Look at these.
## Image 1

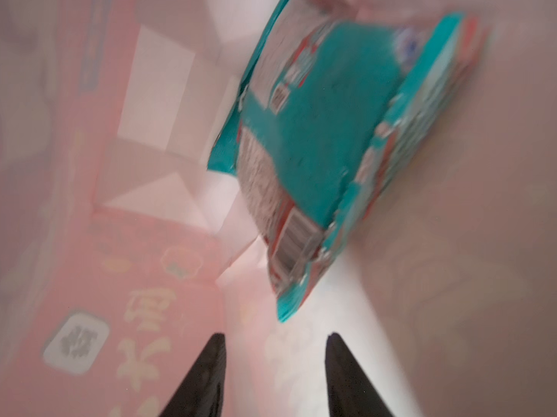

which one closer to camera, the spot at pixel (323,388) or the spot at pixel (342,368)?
spot at pixel (342,368)
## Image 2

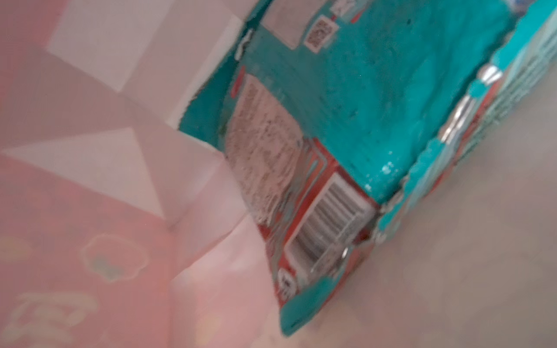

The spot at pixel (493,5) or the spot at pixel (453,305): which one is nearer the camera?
spot at pixel (493,5)
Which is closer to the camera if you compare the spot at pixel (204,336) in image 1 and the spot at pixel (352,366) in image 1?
spot at pixel (352,366) in image 1
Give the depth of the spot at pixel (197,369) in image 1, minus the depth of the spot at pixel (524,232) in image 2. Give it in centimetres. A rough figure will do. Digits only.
-3
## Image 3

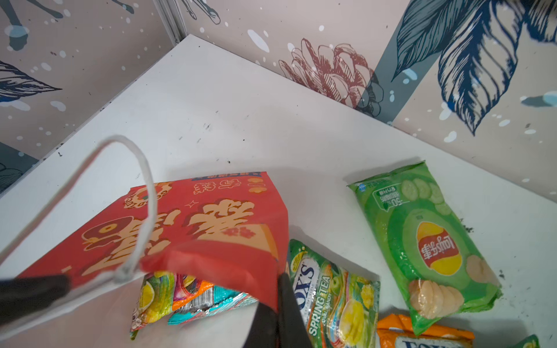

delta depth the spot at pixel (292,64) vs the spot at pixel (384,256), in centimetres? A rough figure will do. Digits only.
15
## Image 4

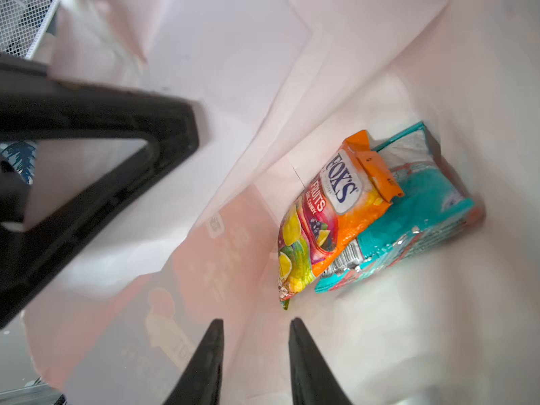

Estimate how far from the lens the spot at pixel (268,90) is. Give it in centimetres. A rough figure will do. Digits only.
7
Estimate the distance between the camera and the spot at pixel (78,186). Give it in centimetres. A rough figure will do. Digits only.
6
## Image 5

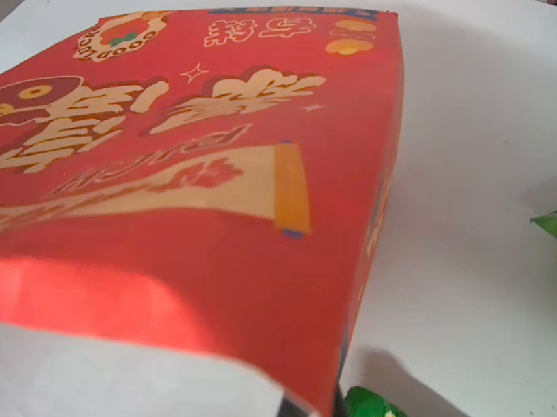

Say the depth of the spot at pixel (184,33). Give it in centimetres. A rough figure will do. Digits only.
24
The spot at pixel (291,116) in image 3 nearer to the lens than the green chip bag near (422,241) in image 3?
Nope
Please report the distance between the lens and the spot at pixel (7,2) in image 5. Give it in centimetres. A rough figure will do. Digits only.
57
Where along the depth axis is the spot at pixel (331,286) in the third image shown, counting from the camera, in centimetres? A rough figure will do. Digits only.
29
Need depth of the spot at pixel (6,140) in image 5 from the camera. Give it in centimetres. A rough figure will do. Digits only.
19
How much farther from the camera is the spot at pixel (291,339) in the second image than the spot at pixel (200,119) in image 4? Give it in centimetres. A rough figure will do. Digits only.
8
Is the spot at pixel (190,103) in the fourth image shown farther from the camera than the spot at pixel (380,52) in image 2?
Nope
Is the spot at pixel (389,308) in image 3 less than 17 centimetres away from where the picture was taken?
Nope
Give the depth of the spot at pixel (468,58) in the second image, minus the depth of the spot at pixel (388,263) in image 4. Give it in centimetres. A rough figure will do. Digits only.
-9
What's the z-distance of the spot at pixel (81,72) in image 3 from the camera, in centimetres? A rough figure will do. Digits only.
44
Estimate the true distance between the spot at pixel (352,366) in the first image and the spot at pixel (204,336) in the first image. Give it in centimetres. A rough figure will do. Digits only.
19
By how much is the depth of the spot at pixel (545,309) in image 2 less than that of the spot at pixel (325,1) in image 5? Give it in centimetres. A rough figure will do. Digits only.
31
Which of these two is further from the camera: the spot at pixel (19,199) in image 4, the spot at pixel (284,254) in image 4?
spot at pixel (284,254) in image 4
